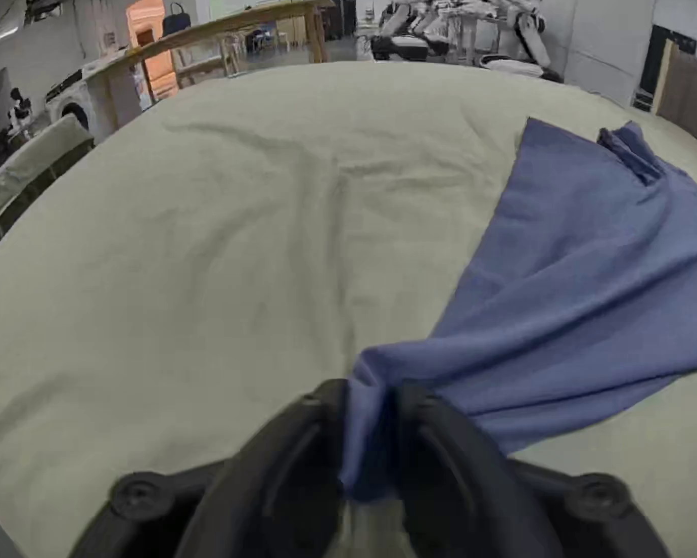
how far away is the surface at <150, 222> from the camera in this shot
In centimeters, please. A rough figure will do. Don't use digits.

Twenty-three centimetres.

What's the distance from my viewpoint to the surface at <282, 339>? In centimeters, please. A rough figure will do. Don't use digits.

Fourteen centimetres.

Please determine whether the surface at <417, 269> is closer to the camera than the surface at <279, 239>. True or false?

True.

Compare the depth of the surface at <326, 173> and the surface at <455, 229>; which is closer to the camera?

The surface at <455, 229>.

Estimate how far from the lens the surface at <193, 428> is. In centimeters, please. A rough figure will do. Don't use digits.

Twelve centimetres.

